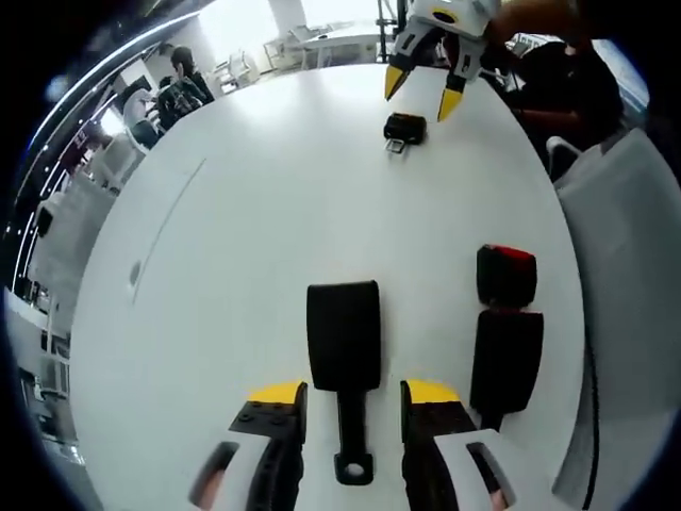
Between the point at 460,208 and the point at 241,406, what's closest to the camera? The point at 241,406
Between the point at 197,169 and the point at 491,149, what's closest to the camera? The point at 491,149
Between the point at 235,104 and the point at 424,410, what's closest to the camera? The point at 424,410
